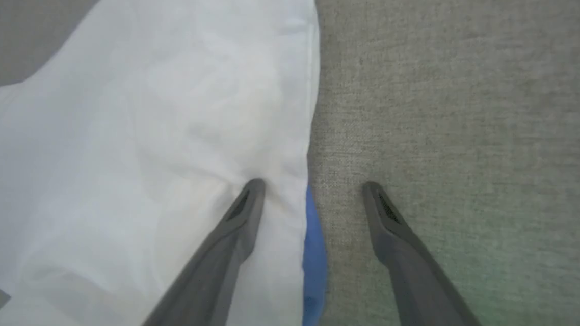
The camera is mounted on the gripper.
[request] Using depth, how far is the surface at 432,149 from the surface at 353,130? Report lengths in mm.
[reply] About 27 mm.
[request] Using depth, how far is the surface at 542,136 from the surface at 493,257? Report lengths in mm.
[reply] About 39 mm.
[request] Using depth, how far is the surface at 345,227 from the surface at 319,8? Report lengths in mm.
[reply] About 88 mm.
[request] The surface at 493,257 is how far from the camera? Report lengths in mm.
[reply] About 73 mm.
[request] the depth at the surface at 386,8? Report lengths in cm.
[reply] About 8.9 cm.
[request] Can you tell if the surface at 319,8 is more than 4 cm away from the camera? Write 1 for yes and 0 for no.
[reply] 1
